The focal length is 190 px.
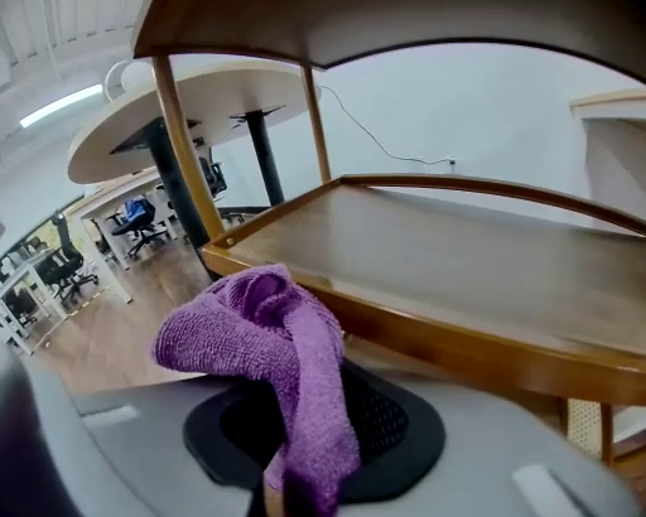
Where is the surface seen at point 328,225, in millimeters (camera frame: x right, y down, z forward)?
(6, -33, 184)

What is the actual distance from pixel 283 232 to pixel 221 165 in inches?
82.15

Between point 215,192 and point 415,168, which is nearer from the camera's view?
point 415,168

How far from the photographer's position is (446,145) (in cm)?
72.4

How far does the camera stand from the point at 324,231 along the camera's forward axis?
176mm

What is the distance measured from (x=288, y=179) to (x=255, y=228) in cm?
142.3

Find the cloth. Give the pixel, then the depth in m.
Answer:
[279,366], 0.070 m

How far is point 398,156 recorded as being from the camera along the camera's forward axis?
0.898m

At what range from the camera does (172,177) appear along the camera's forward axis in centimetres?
44.5

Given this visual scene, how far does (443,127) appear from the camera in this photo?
687 mm

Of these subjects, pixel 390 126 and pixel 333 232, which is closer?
pixel 333 232

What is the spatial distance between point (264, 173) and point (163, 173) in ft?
1.312

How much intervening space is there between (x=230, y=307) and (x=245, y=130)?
1062 millimetres

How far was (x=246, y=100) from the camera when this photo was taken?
1.410 feet

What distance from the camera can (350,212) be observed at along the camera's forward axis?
0.200 m

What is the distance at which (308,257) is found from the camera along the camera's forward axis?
147mm

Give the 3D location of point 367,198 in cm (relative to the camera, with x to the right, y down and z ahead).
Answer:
(6.1, -8.2, 25.0)

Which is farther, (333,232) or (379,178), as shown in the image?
(379,178)
